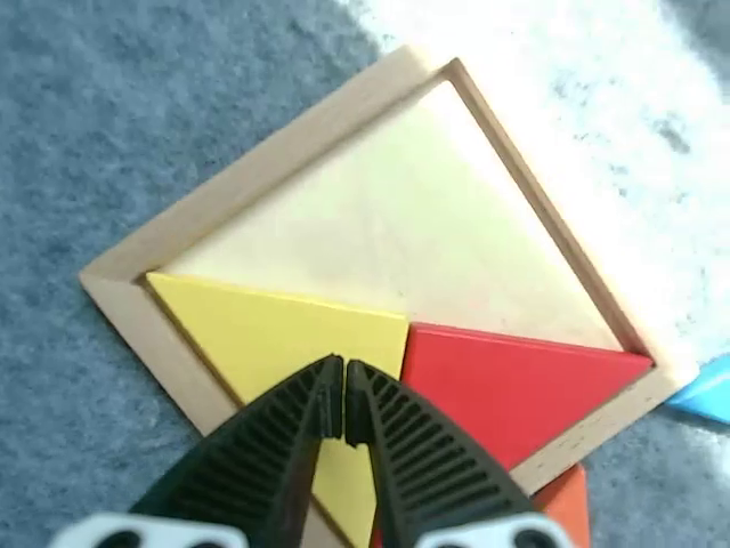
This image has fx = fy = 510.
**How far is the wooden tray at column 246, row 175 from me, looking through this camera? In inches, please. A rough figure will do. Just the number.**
5

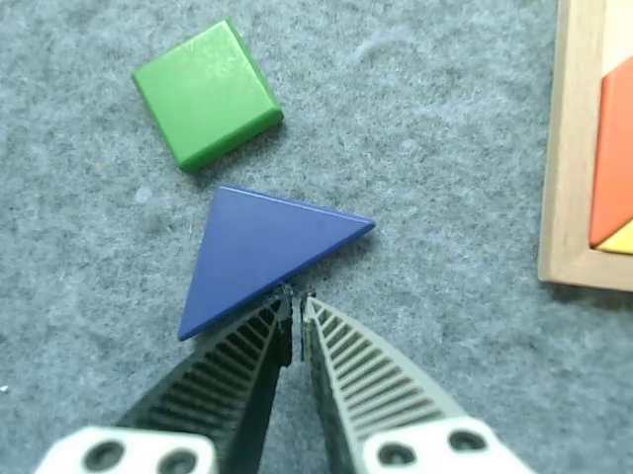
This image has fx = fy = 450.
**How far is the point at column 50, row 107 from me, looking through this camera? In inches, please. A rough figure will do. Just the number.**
6

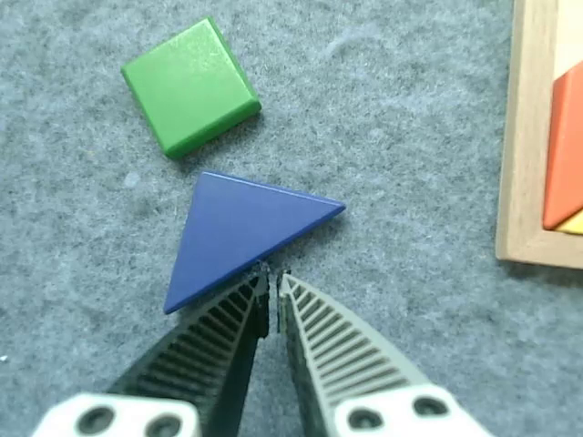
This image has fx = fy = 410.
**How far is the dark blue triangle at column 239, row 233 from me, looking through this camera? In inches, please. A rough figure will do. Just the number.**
5

